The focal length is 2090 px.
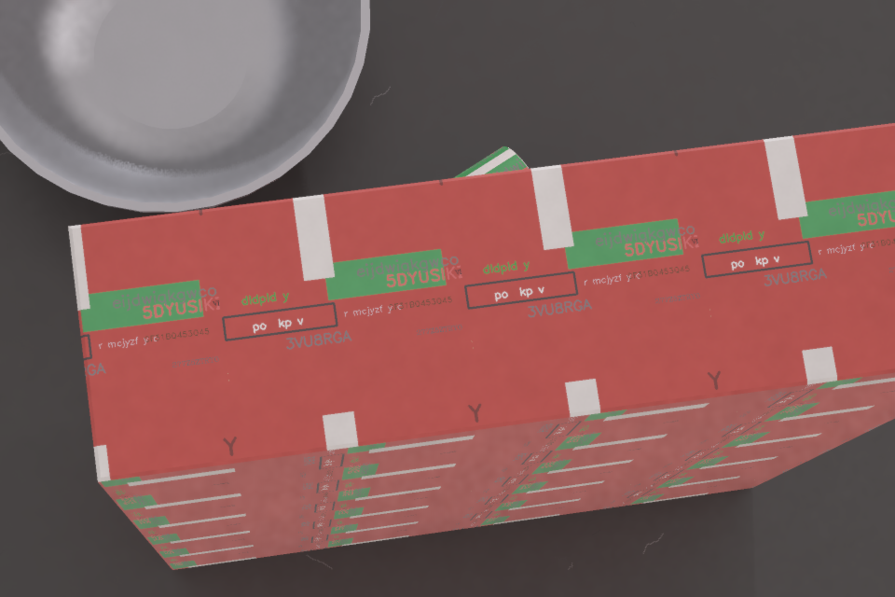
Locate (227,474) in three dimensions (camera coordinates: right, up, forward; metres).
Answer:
(-0.049, -0.039, 0.462)

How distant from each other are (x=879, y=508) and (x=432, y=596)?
161 millimetres

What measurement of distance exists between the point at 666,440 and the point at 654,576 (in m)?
0.206

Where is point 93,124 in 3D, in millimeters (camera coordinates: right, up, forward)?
(-125, 61, 738)

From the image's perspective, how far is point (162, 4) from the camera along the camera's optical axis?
75.0cm

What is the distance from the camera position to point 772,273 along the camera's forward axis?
0.460 meters

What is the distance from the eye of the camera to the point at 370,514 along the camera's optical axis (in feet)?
2.018

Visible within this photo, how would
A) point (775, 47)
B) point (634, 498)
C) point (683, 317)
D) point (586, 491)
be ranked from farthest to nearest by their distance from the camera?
1. point (775, 47)
2. point (634, 498)
3. point (586, 491)
4. point (683, 317)

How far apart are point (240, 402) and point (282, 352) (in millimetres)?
14

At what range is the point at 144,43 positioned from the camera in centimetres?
74.7

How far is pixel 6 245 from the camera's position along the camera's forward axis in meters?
0.733

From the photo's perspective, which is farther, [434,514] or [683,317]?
[434,514]

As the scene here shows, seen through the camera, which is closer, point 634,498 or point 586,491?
point 586,491

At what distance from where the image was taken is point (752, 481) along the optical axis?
70.8cm

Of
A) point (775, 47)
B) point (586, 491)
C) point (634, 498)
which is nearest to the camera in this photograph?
point (586, 491)

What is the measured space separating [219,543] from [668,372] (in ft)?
0.737

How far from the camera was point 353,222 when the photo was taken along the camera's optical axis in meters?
0.456

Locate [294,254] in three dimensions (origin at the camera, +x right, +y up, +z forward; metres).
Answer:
(-0.033, 0.010, 0.454)

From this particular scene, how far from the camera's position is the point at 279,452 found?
1.460ft

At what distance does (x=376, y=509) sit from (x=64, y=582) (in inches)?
6.27

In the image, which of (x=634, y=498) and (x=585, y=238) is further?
(x=634, y=498)

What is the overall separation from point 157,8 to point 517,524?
0.225 meters

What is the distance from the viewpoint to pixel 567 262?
0.458 meters
